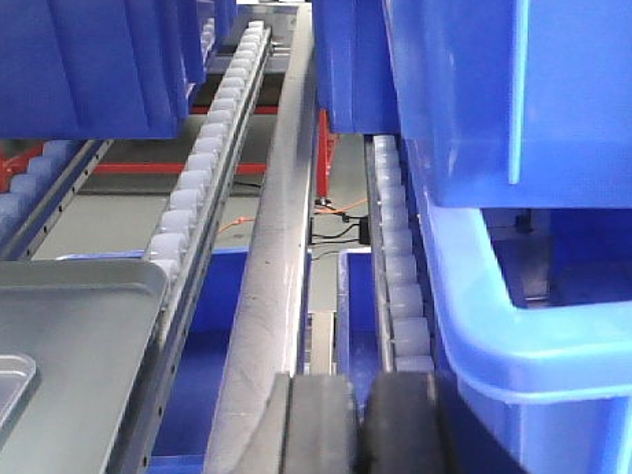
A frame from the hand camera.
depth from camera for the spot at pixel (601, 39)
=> The spot at pixel (601, 39) sits about 21.4 cm away.
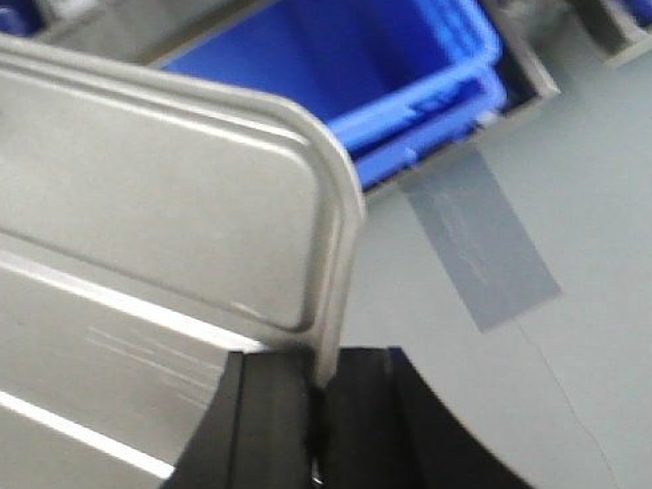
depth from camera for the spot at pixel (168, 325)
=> The spot at pixel (168, 325) sits about 13.0 cm away.
